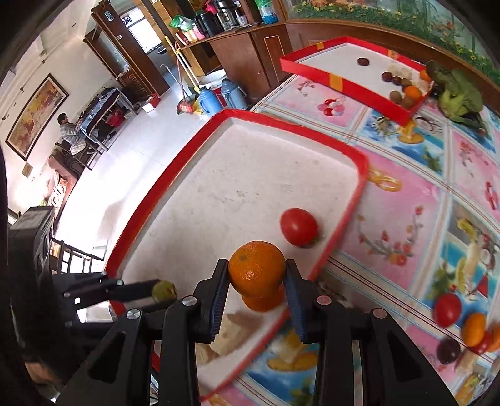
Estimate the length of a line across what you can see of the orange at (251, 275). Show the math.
Actual size ≈ 3.1 cm
Endpoints: (229, 275), (284, 276)
Size in pixels = sqrt((284 - 229)^2 + (276 - 275)^2) = 55 px
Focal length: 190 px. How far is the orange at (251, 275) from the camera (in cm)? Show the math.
Distance from the camera = focal length * actual size / size in pixels = 190 * 3.1 / 55 = 10.7 cm
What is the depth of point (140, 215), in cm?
21.3
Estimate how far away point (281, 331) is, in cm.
14.8
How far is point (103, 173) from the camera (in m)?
2.103
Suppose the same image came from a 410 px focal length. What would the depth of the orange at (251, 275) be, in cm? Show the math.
Distance from the camera = focal length * actual size / size in pixels = 410 * 3.1 / 55 = 23.1 cm
